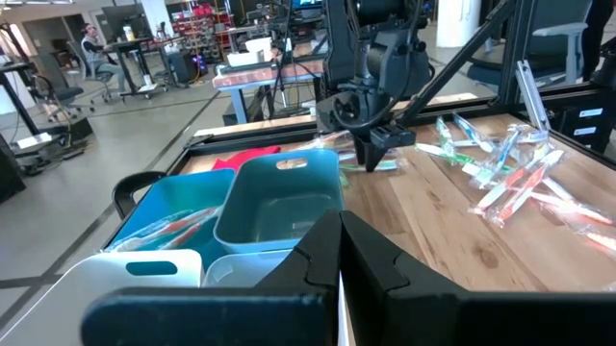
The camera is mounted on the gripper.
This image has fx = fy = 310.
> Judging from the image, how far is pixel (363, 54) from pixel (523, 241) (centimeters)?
I get 32.2 cm.
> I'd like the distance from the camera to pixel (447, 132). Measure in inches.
Roughly 25.9 in from the viewpoint.
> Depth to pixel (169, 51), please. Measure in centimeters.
About 463.6 cm from the camera.
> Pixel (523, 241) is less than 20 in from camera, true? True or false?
true
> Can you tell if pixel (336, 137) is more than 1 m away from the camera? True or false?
false
